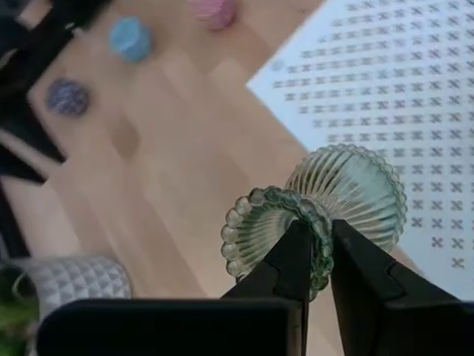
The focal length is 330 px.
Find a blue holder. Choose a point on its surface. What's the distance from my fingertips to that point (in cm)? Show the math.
Where the fingertips would meet: pixel (317, 234), depth ≈ 11.0 cm
Blue holder: pixel (129, 37), depth ≈ 51.2 cm
Forward = object depth - fingertip depth = 51.2 - 11.0 = 40.2 cm
Right of the fingertips ≈ -25.8 cm
Down from the fingertips ≈ -23.9 cm
Distance = √(forward² + right² + down²) = √(40.2² + (-25.8)² + (-23.9)²) = 53.4 cm
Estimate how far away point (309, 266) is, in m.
0.073
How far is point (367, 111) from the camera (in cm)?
24.0
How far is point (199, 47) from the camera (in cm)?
50.7
